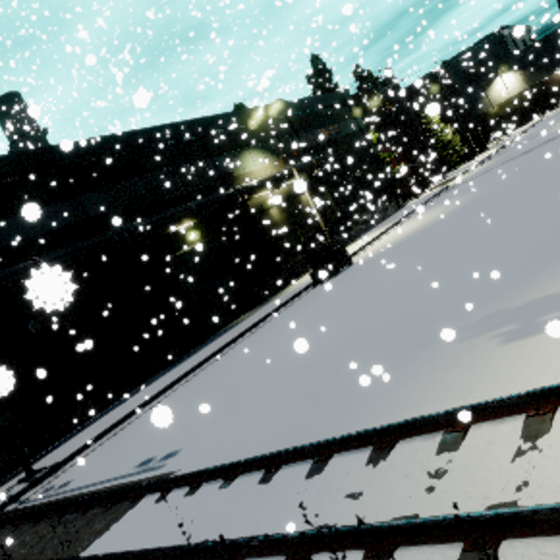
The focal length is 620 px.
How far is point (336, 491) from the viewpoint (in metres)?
6.85

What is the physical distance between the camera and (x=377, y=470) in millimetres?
6897

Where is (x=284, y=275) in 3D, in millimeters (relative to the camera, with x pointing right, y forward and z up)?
(27, 36999, 153)

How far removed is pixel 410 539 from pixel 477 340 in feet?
19.1

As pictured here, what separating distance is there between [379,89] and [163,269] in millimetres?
46179

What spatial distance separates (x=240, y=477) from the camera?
8.74 meters

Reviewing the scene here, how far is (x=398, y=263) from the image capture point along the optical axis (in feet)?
79.5

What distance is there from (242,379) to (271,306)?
43.7 ft

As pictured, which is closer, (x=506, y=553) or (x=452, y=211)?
(x=506, y=553)

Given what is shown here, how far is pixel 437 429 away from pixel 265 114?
33675 millimetres

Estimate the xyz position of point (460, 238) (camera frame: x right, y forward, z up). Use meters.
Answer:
(5.90, 22.57, 1.28)

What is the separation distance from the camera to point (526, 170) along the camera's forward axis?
34470mm

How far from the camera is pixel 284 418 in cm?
1124

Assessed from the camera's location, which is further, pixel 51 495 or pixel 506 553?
pixel 51 495

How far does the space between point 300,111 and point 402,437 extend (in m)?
41.7

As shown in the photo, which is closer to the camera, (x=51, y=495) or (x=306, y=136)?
(x=51, y=495)

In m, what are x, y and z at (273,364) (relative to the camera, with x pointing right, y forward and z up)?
(-0.28, 16.93, -2.34)

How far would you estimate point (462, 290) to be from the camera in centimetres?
1450

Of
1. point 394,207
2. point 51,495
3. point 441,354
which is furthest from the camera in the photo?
point 394,207

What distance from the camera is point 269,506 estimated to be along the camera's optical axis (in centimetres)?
729

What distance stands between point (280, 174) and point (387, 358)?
27.7m

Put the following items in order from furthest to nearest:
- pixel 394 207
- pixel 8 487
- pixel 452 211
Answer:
pixel 394 207 > pixel 452 211 > pixel 8 487

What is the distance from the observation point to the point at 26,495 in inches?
606
